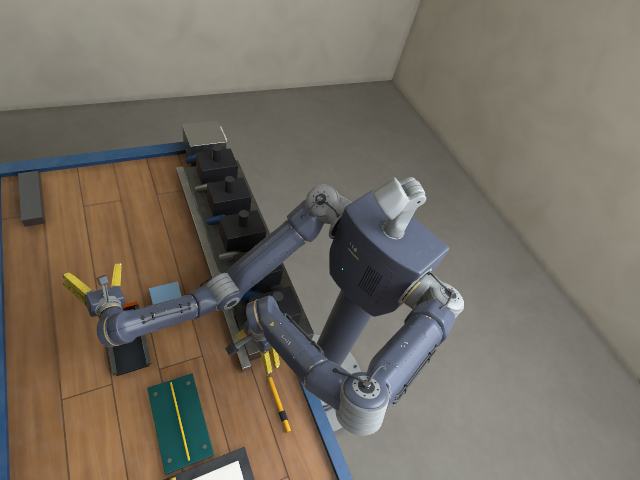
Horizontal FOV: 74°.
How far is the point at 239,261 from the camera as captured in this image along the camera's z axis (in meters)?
1.40

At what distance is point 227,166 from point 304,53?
2.38 m

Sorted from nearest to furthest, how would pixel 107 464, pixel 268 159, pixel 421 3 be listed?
pixel 107 464 → pixel 268 159 → pixel 421 3

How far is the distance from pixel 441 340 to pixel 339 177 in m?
2.36

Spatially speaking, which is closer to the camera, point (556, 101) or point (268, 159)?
point (556, 101)

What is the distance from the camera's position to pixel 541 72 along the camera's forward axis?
2898mm

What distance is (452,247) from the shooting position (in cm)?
314.6

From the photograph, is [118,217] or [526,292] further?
[526,292]

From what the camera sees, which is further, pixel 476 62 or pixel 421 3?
pixel 421 3

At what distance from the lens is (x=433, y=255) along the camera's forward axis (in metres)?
1.23

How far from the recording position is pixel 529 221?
3240mm

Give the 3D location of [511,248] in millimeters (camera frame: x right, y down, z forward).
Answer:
(1459, 65, 3259)

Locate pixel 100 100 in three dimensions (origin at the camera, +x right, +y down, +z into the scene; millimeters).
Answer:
(-1709, -1086, 3331)

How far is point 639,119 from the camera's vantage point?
2.42 m

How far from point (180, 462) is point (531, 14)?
10.716ft

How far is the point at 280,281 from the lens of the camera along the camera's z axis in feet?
5.19

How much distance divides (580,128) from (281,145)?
2107mm

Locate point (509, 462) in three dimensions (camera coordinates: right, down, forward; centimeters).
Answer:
(101.1, 118.7, 228.2)

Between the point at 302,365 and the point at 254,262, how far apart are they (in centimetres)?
49.4

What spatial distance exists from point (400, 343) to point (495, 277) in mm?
2290

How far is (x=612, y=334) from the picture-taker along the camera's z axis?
2.84 metres

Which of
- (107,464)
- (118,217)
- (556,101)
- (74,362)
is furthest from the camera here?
(556,101)

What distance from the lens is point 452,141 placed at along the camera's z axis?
379.7cm
